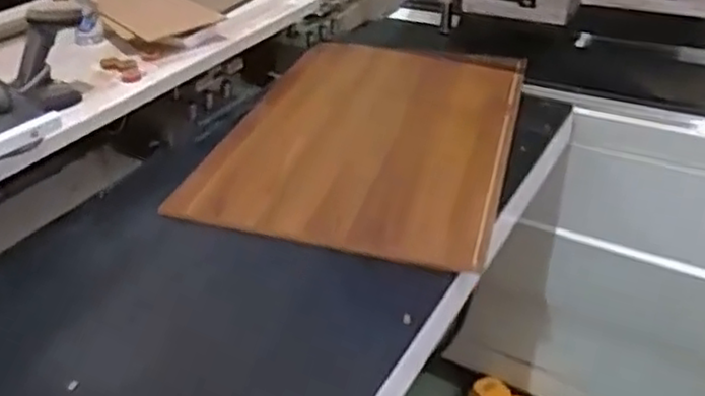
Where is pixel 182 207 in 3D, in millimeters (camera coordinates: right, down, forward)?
(-275, 14, 1091)

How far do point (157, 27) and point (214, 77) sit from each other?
0.535ft

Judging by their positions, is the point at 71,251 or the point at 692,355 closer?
the point at 71,251

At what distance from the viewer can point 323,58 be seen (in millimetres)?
1615

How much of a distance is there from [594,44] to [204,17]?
100.7 cm

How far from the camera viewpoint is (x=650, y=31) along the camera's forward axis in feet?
5.693

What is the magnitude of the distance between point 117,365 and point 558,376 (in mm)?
1330

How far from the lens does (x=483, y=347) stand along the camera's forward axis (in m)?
1.904

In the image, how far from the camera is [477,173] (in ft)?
3.832

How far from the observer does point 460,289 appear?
0.986 metres

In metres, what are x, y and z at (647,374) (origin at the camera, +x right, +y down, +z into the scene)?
(0.684, 0.405, 1.793)

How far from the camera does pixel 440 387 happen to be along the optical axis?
6.424 feet

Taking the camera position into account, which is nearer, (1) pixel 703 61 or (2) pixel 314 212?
(2) pixel 314 212

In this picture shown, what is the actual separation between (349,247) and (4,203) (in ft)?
2.525

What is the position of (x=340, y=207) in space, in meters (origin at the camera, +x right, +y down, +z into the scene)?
(-0.024, 0.012, 1.090)

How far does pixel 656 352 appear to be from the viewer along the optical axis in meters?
1.767

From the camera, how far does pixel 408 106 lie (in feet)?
4.490

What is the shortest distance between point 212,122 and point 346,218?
42.4 cm

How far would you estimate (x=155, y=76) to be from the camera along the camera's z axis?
1222 millimetres

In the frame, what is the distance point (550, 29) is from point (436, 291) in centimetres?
92.0
